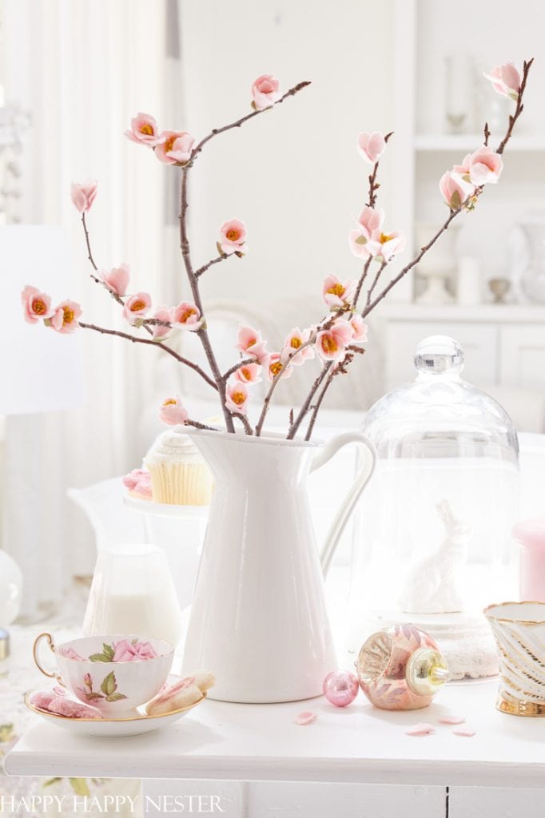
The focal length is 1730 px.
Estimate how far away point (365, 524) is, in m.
1.662
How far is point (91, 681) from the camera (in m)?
1.331
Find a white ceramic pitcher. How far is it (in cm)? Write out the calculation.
Location: (267, 568)
Endpoints: (254, 700), (276, 438)
Span in the image = sqrt((276 - 254)^2 + (700 - 438)^2) = 263 px
Actual span: about 21.6 cm
Depth = focal length * actual span / span in the image = 1730 * 21.6 / 263 = 142.1 cm
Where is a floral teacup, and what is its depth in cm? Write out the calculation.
Location: (110, 671)
Endpoints: (35, 661), (168, 674)
Span in the image = sqrt((168 - 35)^2 + (674 - 661)^2) = 134 px
Actual span: about 10.3 cm
Depth = focal length * actual span / span in the image = 1730 * 10.3 / 134 = 133.0 cm
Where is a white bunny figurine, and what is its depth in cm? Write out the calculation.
Location: (439, 571)
Endpoints: (423, 613), (457, 520)
Span in the image = sqrt((457 - 423)^2 + (613 - 520)^2) = 99 px
Actual span: about 8.7 cm
Depth = focal length * actual span / span in the image = 1730 * 8.7 / 99 = 152.0 cm
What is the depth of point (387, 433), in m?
1.623
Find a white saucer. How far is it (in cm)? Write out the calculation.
Location: (113, 722)
Endpoints: (29, 709), (204, 697)
Span in the image = sqrt((204 - 29)^2 + (709 - 697)^2) = 175 px
Actual span: about 13.3 cm
Depth = focal length * actual span / span in the image = 1730 * 13.3 / 175 = 131.5 cm
